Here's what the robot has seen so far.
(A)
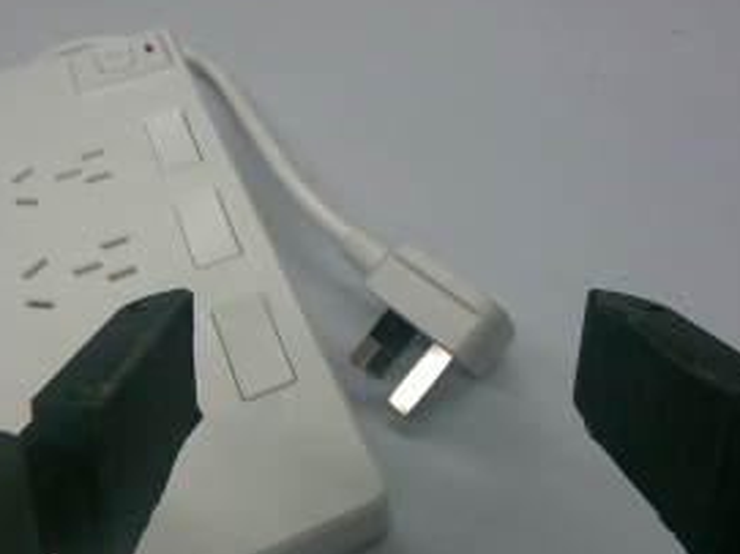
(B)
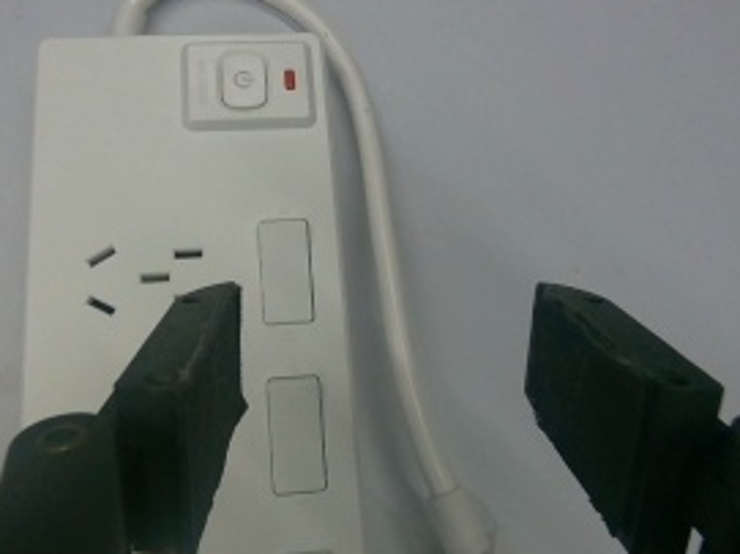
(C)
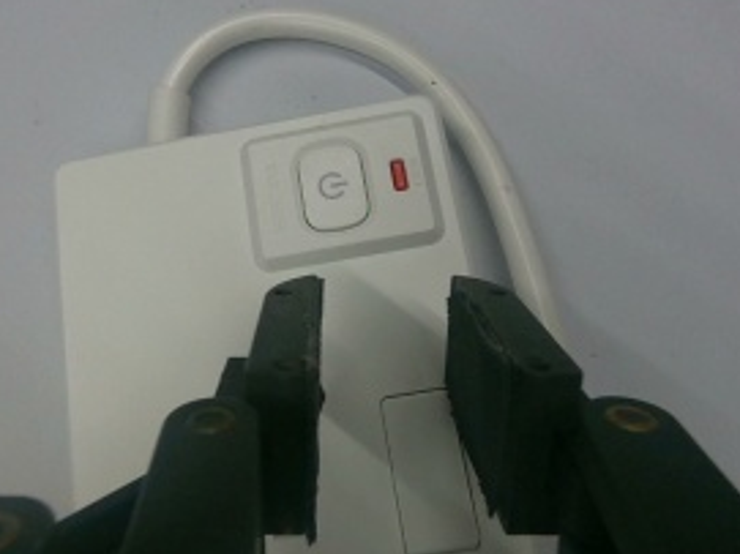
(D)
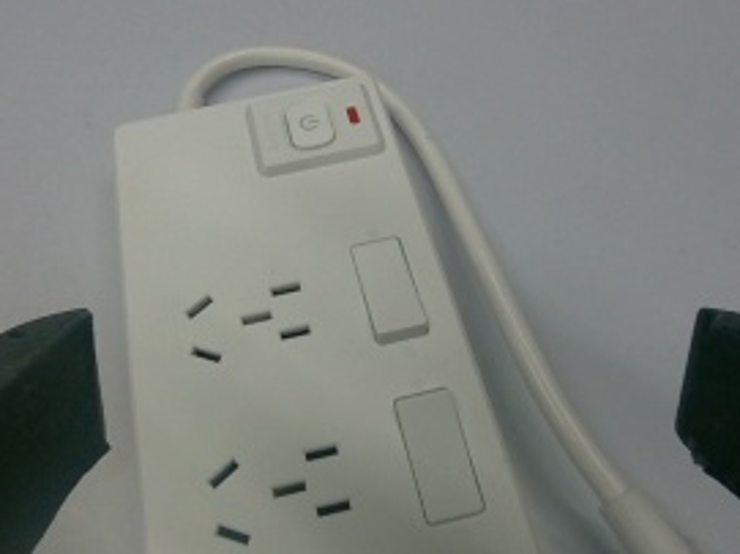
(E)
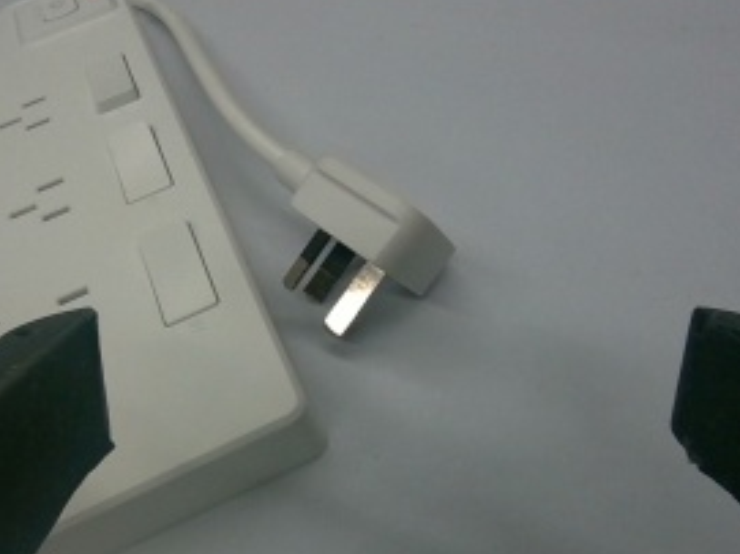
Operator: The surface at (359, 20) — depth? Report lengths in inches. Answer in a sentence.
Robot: The distance between the lens and the surface at (359, 20) is 9 inches.
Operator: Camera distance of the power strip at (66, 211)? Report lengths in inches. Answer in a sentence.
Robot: The camera's distance to the power strip at (66, 211) comes out to 6 inches.
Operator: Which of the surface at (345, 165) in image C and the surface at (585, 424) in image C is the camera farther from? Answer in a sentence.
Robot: Between the surface at (345, 165) in image C and the surface at (585, 424) in image C, the object deeper in the scene is the surface at (345, 165) in image C.
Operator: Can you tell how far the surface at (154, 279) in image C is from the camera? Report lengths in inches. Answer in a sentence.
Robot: The image puts the surface at (154, 279) in image C at a depth of 5 inches.
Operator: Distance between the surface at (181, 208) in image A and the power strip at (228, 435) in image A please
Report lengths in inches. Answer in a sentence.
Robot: The distance of the surface at (181, 208) in image A from the power strip at (228, 435) in image A is about 3 inches.
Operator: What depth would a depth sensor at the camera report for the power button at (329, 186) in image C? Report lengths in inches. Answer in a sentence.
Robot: The z-distance from the camera to the power button at (329, 186) in image C is 5 inches.
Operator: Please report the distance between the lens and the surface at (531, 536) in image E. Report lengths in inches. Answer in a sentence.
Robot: The estimated depth of the surface at (531, 536) in image E from the camera is 5 inches.
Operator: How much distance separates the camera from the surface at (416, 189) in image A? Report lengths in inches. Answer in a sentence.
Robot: From the lens, the surface at (416, 189) in image A is about 9 inches away.
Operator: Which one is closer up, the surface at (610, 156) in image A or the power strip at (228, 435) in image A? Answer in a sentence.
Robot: Between the surface at (610, 156) in image A and the power strip at (228, 435) in image A, the one closer to the camera is the power strip at (228, 435) in image A.
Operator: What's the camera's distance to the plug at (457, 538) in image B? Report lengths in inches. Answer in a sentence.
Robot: The image puts the plug at (457, 538) in image B at a depth of 6 inches.
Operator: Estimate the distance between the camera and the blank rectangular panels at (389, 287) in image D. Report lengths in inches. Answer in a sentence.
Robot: Along the camera's viewing axis, the blank rectangular panels at (389, 287) in image D is 6 inches out.
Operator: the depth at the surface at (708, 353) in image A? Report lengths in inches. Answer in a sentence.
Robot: The camera sees the surface at (708, 353) in image A at a depth of 3 inches.
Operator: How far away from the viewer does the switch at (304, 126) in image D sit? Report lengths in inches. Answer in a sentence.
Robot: As far as I can tell, the switch at (304, 126) in image D is 7 inches from the camera.
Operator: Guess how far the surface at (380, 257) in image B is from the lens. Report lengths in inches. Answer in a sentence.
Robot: The range from the camera to the surface at (380, 257) in image B is 7 inches.
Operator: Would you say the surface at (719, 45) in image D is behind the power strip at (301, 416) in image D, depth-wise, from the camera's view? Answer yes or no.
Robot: Yes
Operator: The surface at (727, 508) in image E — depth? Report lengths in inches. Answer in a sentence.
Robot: The distance from the camera to the surface at (727, 508) in image E is 5 inches.
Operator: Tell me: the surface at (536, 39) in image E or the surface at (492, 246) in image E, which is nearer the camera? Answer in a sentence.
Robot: Between the surface at (536, 39) in image E and the surface at (492, 246) in image E, the one closer to the camera is the surface at (492, 246) in image E.
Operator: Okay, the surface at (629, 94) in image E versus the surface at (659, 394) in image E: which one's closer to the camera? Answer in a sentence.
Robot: The nearer to the camera, of the surface at (629, 94) in image E and the surface at (659, 394) in image E, is the surface at (659, 394) in image E.
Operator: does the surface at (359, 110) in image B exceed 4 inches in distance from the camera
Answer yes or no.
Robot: Yes
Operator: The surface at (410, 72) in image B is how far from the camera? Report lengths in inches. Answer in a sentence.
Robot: As far as I can tell, the surface at (410, 72) in image B is 8 inches from the camera.
